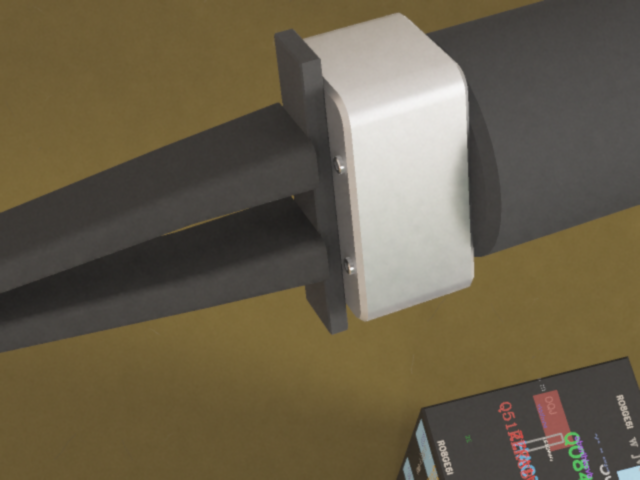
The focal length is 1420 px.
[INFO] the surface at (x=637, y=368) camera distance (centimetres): 57.2
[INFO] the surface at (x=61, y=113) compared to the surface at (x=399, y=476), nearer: surface at (x=399, y=476)
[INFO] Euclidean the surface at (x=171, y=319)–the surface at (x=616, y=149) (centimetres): 23.8
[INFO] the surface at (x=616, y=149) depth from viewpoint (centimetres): 39.4
